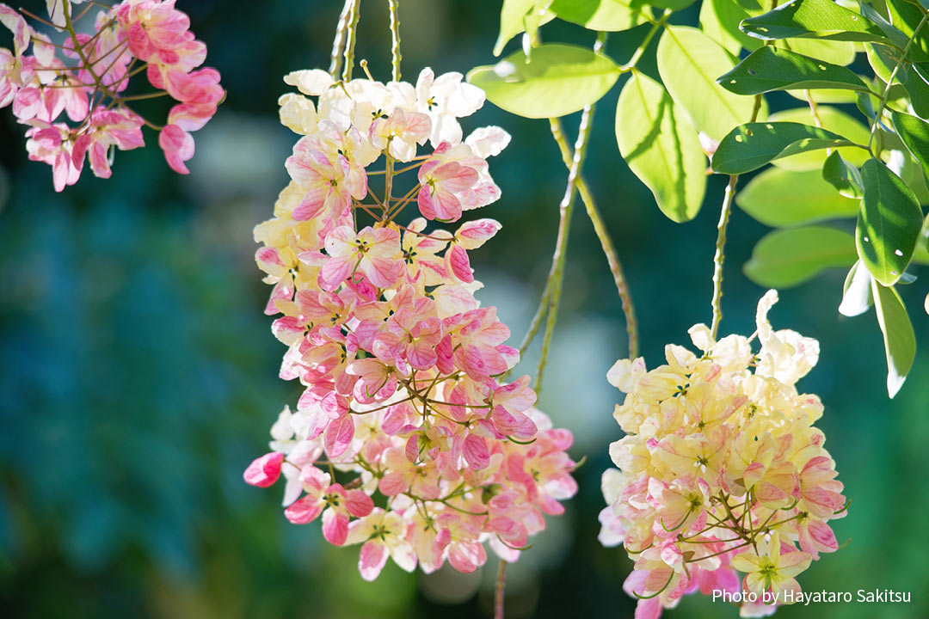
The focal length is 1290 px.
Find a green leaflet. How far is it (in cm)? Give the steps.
Pixel: (547, 80)
Endpoints: (473, 83), (618, 74)
Apparent size = sqrt((618 - 473)^2 + (83 - 74)^2) = 145 px
Actual size ≈ 7.4 cm
Depth = focal length * actual size / apparent size = 1290 * 7.4 / 145 = 65.8 cm
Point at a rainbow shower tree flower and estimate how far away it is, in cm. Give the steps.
Pixel: (401, 334)
Endpoints: (348, 63), (433, 568)
Apparent size = sqrt((433 - 348)^2 + (568 - 63)^2) = 512 px
Actual size ≈ 24.5 cm
Depth = focal length * actual size / apparent size = 1290 * 24.5 / 512 = 61.7 cm
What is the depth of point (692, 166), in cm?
69.8
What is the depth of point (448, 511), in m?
0.686
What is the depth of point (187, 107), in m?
0.704
